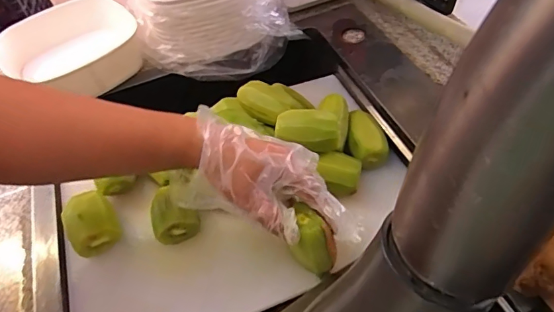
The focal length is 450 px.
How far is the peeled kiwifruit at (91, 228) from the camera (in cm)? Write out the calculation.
Edge pixels: (77, 194), (103, 252)
Physical size ~ 6.2 cm
Size in the image = sqrt((103 - 77)**2 + (252 - 194)**2) = 64 px
Distance from the camera = focal length * physical size / size in the image = 450 * 6.2 / 64 = 43.6 cm
